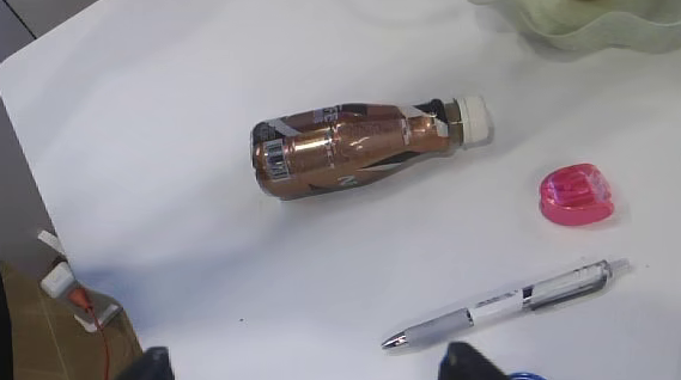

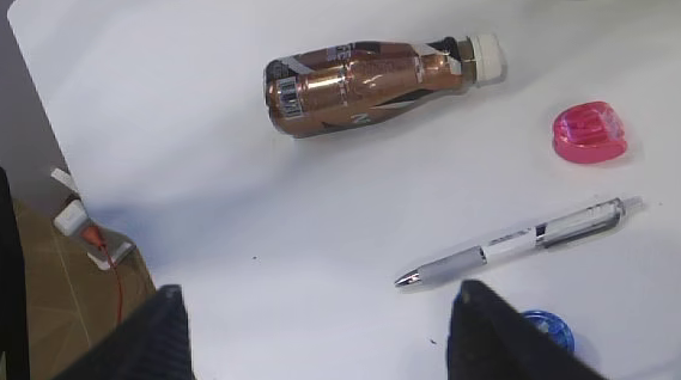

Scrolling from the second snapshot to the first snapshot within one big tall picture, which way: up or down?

up

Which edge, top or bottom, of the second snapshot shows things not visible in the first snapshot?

bottom

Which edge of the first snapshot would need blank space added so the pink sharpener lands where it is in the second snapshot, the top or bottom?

bottom

